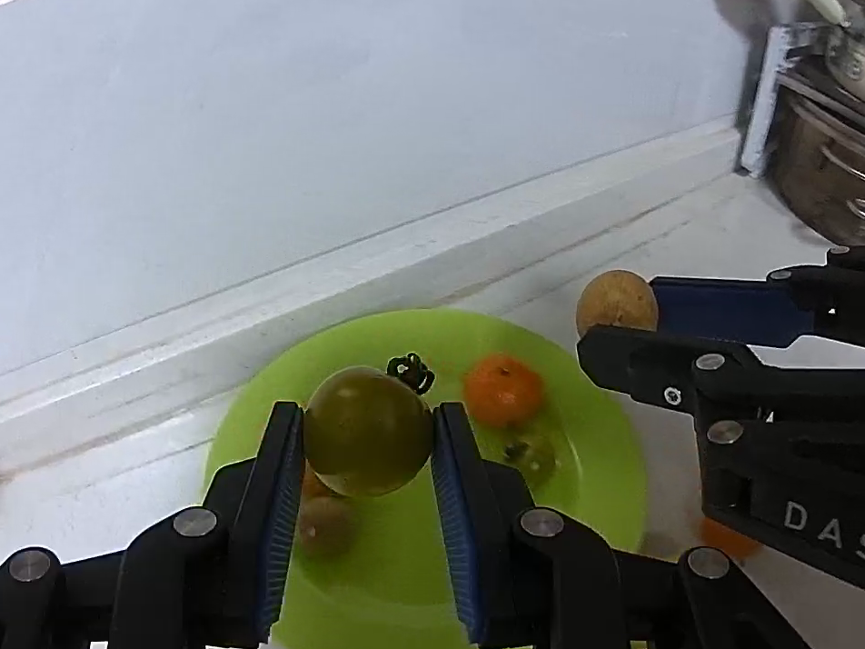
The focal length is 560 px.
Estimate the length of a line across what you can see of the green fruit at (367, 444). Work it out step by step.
True size: about 2.7 cm
Edge pixels: (367, 368), (367, 495)
Size in the image = 495 - 368 = 127 px
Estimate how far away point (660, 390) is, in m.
0.116
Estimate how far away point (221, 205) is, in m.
0.278
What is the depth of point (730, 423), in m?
0.081
